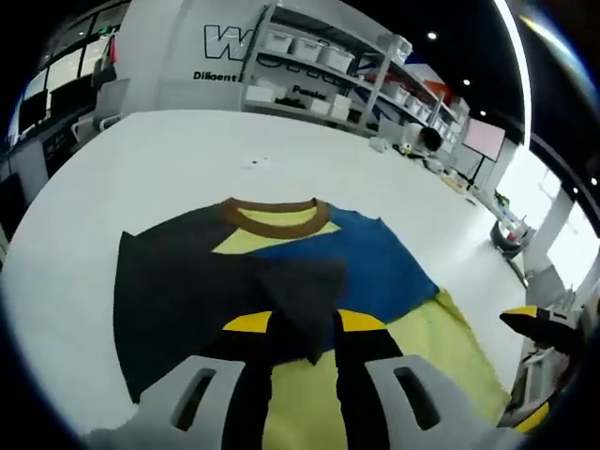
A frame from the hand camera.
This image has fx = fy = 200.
deeper of the white tabletop at pixel column 141, row 159 and point column 403, row 128	point column 403, row 128
d(point column 184, row 95, the brown collar at pixel column 275, row 216)	89.9 centimetres
extra camera distance point column 224, row 102 compared to point column 412, row 311	61.4 centimetres
more distant: the brown collar at pixel column 275, row 216 or the garment at pixel column 281, row 272	the brown collar
range to point column 447, row 151	352.8 centimetres
nearer of point column 193, row 201 and point column 176, row 89	point column 193, row 201
point column 184, row 95 observed depth	65.6 centimetres
distance between the white tabletop at pixel column 141, row 159 and the garment at pixel column 281, row 272	33.5 centimetres
